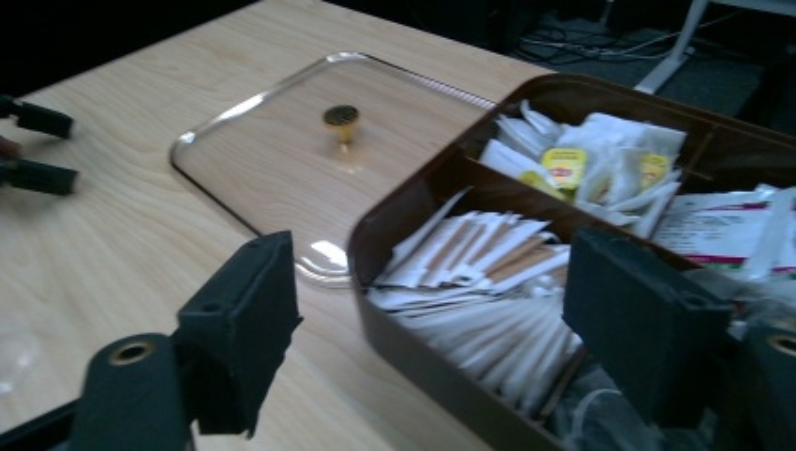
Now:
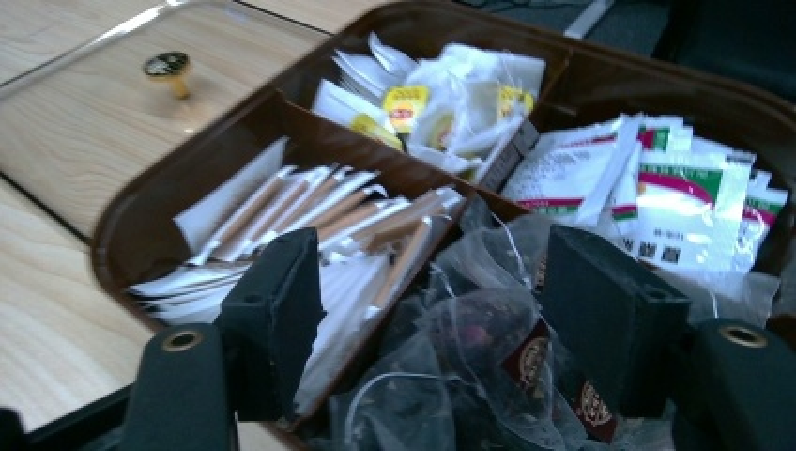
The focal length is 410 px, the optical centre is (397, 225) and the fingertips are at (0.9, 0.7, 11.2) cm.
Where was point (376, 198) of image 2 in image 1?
[551, 243]
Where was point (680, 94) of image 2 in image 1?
out of view
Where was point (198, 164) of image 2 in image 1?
[403, 204]
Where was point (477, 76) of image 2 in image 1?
[625, 143]
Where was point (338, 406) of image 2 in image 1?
[563, 412]
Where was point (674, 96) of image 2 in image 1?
out of view
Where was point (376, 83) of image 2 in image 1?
[535, 144]
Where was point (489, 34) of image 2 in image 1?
[628, 106]
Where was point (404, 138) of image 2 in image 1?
[570, 193]
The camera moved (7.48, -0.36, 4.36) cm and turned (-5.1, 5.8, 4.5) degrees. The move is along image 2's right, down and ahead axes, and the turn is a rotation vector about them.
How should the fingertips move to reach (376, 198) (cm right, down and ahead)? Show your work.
Same point in image 1: (551, 243)
Lens distortion: small
Without the rotation = (551, 243) rotated by (5.1, -5.8, -4.5) degrees = (505, 196)
Parallax in x = 505 - 376 = 129 px
Pixels from centre = 505 - 397 = 108 px
Depth = (focal length · move right - pixels from centre · move ahead) / parallax = (410 · 7.48 - 108 · 4.36) / 129 = (3066.8 - 470.88) / 129 = 2595.92 / 129 = 20.1 cm
Right of the camera = (x - centre x) · depth / focal length = (376 - 397) · 20.1 / 410 = -1.0 cm
Down from the camera = (y - centre y) · depth / focal length = (198 - 225) · 20.1 / 410 = -1.3 cm
From the fingertips = (right, down, depth) - fingertips = (-1.0, -1.3, 20.1) - (0.9, 0.7, 11.2) = (-1.9, -2.0, 8.9) cm
Between the fingers? no
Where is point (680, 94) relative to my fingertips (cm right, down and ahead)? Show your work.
Same point in image 1: out of view, so can't triangulate
Estimated depth ≈ 22.6 cm
Right of the camera ≈ 15.8 cm
Down from the camera ≈ -7.3 cm
From the fingertips = (right, down, depth) - fingertips = (15.8, -7.3, 22.6) - (0.9, 0.7, 11.2) = (14.9, -8.0, 11.4) cm
Between the fingers? no
